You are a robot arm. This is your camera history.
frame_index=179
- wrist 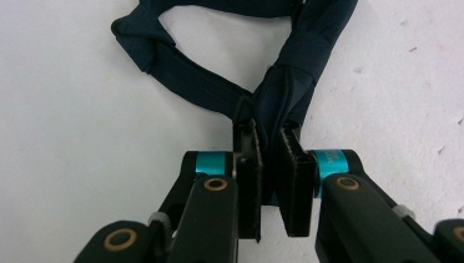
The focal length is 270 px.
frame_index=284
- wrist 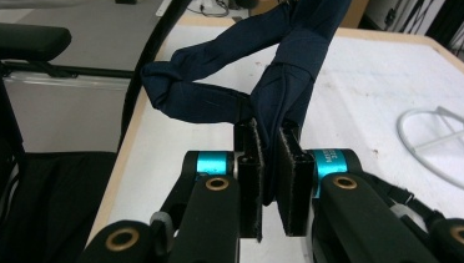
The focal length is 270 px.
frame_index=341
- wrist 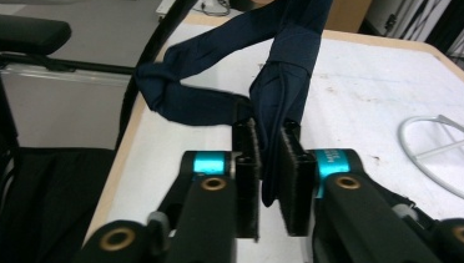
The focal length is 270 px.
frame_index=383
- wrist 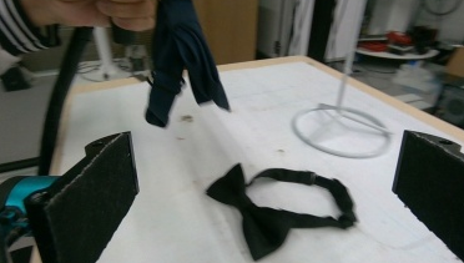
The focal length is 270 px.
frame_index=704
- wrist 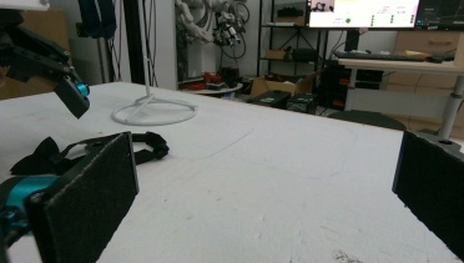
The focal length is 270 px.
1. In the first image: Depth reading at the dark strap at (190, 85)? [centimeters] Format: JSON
{"estimate_cm": 10.9}
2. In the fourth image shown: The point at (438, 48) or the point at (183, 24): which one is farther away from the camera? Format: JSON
{"estimate": "point at (438, 48)"}
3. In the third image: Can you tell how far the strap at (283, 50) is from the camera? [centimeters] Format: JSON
{"estimate_cm": 10.0}
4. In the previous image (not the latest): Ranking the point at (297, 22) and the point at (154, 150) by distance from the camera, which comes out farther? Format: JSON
{"estimate": "point at (297, 22)"}
